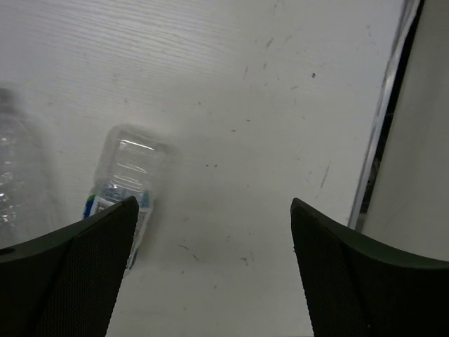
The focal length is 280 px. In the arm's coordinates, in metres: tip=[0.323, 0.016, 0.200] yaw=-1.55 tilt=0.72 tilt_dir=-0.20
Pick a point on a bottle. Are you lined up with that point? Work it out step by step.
Bottle: pixel (130, 168)
Spot straight below the gripper: (190, 156)
Offset right in the picture ≈ -0.070 m
Offset up in the picture ≈ -0.013 m
Picture right, in the arm's axes = (cos(yaw), sin(yaw)) = (cos(-1.55), sin(-1.55)) = (0.021, -1.000)
Picture up, in the arm's axes = (-sin(yaw), cos(yaw)) = (1.000, 0.021)
Move = offset right × picture right + offset up × picture up = -0.070 × (0.021, -1.000) + (-0.013) × (1.000, 0.021) = (-0.014, 0.070) m
New position = tip + move = (0.323, 0.016) + (-0.014, 0.070) = (0.309, 0.086) m
Distance to move = √((-0.014)² + 0.070²) = 0.071 m
Lined up (within 0.02 m)? 0.071 ≥ 0.02, so no
